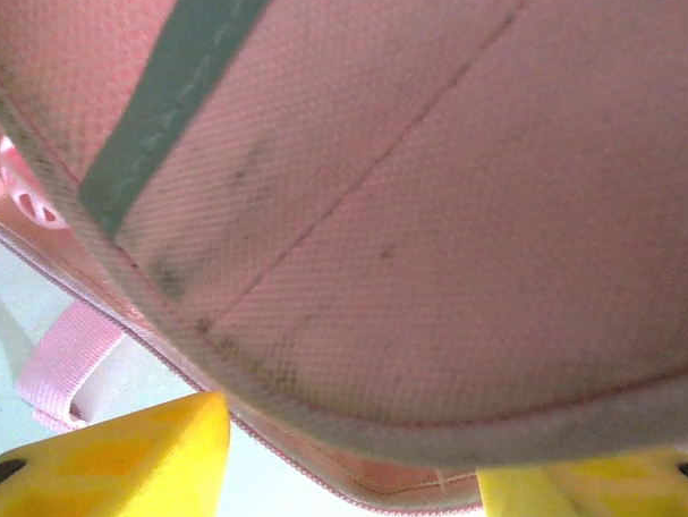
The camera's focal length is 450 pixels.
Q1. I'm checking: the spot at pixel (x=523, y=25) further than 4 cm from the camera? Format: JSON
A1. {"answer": true}

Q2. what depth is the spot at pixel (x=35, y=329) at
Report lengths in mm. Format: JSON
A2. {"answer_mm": 188}

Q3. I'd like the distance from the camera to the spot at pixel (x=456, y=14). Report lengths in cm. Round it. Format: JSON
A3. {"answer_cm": 7}

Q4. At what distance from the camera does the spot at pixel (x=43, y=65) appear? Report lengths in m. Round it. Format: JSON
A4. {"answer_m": 0.07}

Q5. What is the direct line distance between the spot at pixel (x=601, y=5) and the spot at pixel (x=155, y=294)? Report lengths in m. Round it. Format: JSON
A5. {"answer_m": 0.09}

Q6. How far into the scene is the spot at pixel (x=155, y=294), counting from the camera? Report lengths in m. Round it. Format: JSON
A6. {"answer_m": 0.09}

